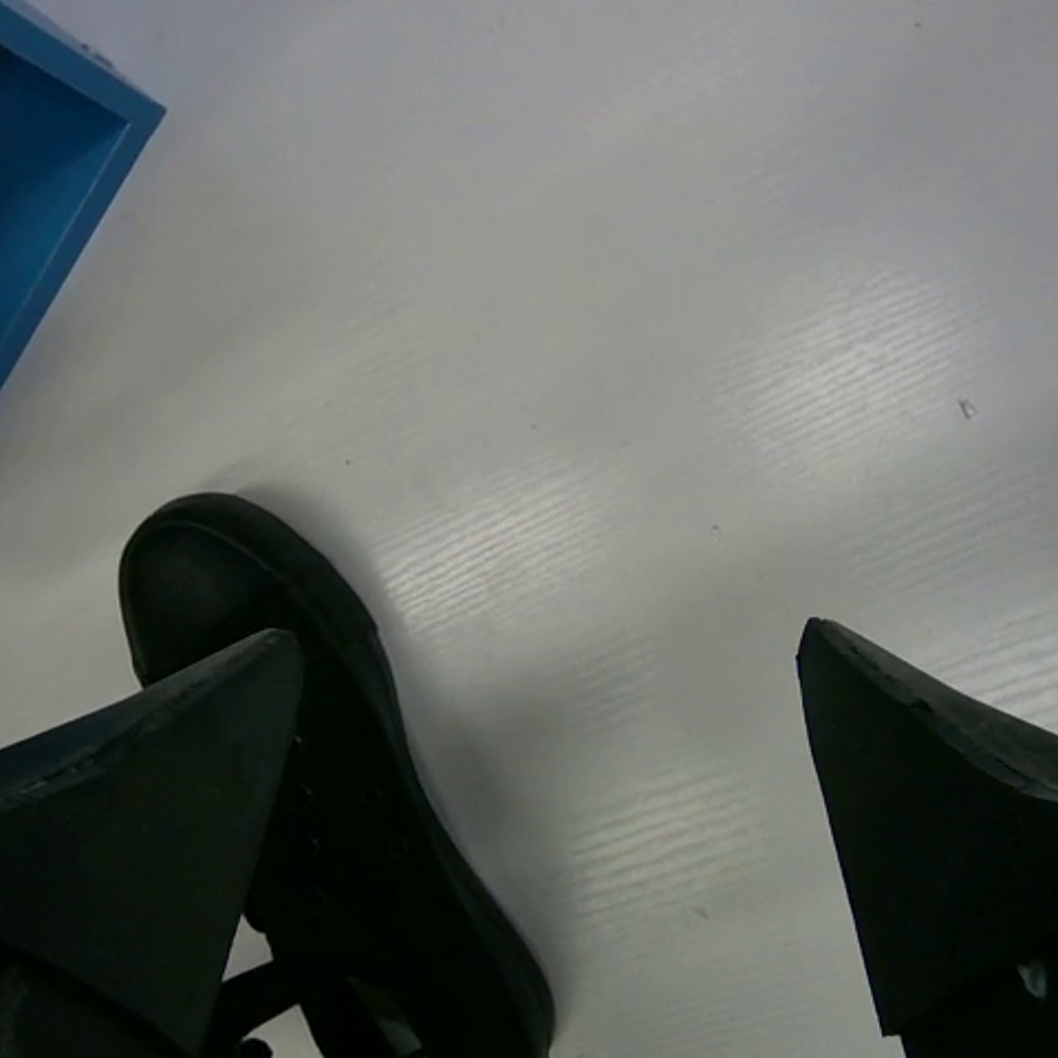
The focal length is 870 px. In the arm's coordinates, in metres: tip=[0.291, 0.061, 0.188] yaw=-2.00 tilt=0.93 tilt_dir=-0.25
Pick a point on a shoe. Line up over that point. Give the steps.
Shoe: at (369, 904)
Where the gripper would land: (674, 602)
Gap right in the image ≈ -0.104 m
Gap up in the image ≈ -0.104 m
Image right, in the arm's axes = (cos(yaw), sin(yaw)) = (cos(-2.00), sin(-2.00)) = (-0.416, -0.909)
Image up, in the arm's axes = (-sin(yaw), cos(yaw)) = (0.909, -0.416)
Move = gap right · image right + gap up · image up = -0.104 · (-0.416, -0.909) + (-0.104) · (0.909, -0.416) = (-0.051, 0.138) m
New position = tip + move = (0.291, 0.061) + (-0.051, 0.138) = (0.240, 0.199) m
Distance to move = √((-0.051)² + 0.138²) = 0.147 m
Lined up to begin with (within 0.02 m)? 0.147 ≥ 0.02, so no
